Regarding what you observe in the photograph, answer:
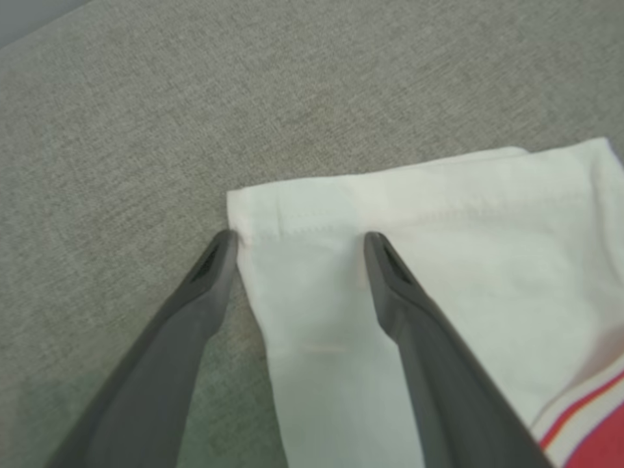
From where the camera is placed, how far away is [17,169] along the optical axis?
101 millimetres

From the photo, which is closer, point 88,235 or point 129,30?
point 88,235

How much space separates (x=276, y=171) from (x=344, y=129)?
3.0 cm

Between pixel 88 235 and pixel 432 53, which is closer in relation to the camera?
pixel 88 235

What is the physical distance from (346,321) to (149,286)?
64 millimetres

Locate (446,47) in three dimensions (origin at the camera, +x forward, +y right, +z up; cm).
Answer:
(12.9, 5.5, 7.6)

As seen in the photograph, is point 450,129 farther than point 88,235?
Yes

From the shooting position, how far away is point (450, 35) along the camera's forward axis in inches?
5.12

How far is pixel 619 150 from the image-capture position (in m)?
0.129

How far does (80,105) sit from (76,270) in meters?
0.062

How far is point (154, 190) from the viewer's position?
104 millimetres

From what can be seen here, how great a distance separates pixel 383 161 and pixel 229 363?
0.086m

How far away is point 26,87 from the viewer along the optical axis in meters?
0.110

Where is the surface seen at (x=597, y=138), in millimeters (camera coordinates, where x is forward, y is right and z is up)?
(128, 113, 38)

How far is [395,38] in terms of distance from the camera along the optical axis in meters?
0.127

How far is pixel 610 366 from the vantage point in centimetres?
10.6

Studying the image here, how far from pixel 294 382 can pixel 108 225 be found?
79mm

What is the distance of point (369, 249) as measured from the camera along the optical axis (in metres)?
0.101

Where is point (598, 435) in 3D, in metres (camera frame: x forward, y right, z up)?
(0.102, 0.090, -0.064)

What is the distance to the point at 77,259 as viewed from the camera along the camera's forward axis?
97mm

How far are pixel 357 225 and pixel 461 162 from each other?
4.6 centimetres
